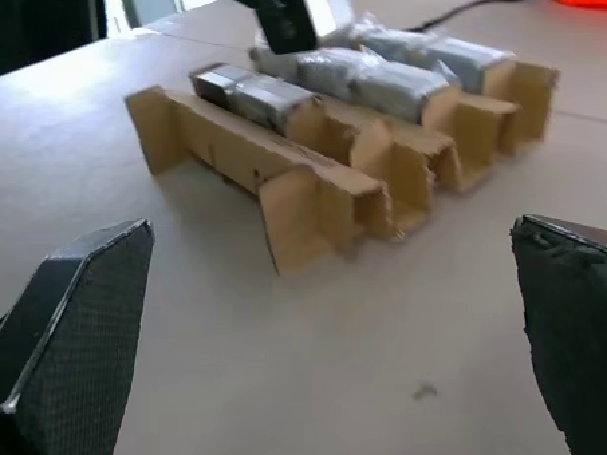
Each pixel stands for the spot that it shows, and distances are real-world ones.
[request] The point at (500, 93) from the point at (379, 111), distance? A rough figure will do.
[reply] around 6 centimetres
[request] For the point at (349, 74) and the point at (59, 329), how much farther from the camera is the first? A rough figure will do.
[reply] around 21 centimetres
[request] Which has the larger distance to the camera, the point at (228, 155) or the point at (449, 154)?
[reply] the point at (228, 155)
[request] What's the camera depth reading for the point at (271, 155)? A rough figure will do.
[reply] around 24 centimetres
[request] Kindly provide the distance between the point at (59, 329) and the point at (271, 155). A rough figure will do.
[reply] around 18 centimetres
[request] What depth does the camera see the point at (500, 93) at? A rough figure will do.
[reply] around 27 centimetres
